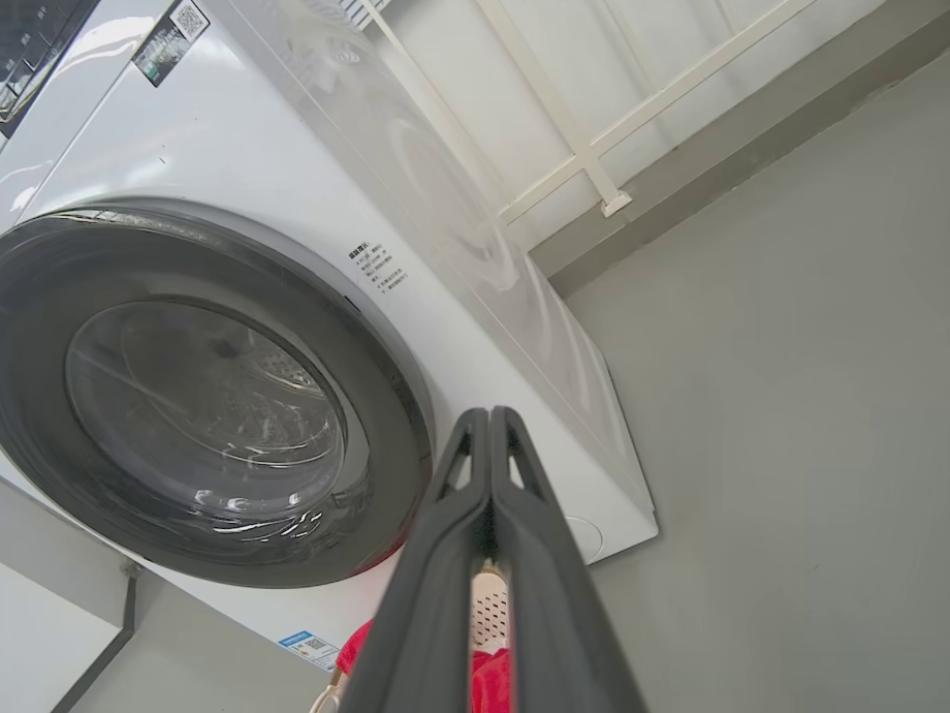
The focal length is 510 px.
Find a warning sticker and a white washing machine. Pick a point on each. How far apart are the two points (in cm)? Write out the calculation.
Warning sticker: at (371, 254), depth ≈ 42.6 cm
White washing machine: at (178, 285), depth ≈ 42.7 cm
Gap in the image plane ≈ 16.4 cm
Depth gap = 42.7 - 42.6 = 0.1 cm
Straight-line distance = √(gap in the image plane² + depth gap²) = √(16.4² + 0.1²) = 16.4 cm
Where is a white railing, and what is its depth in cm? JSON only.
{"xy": [586, 146], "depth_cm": 121.3}
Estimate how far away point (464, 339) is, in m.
0.466
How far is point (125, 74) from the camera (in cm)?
36.3
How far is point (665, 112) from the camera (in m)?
1.268
